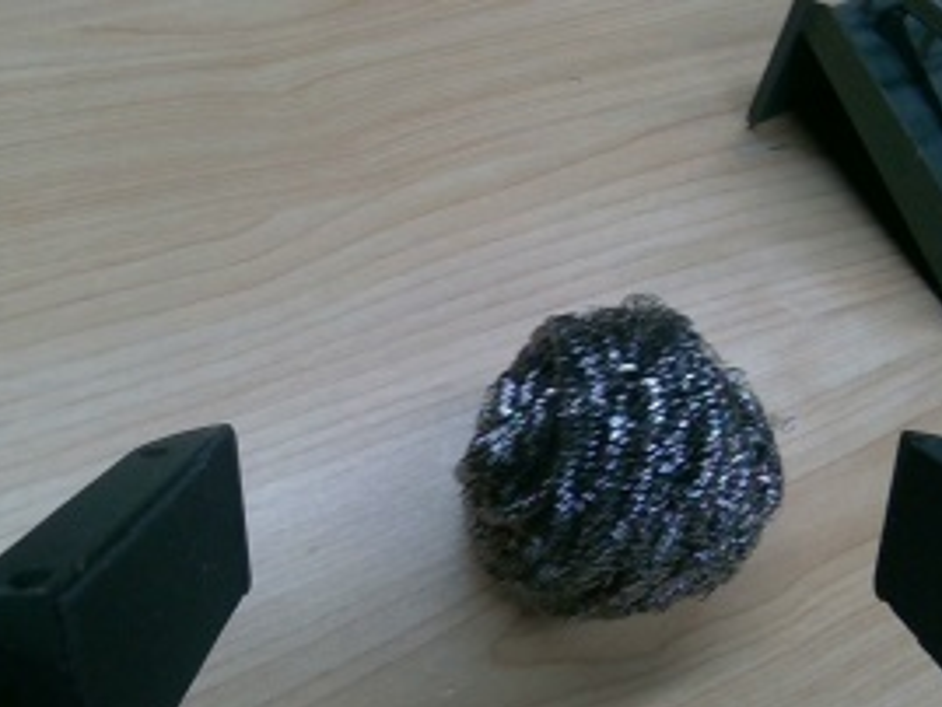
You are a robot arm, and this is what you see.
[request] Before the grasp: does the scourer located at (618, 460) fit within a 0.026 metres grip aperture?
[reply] no
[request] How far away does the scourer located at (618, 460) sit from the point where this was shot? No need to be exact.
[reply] roughly 12 centimetres
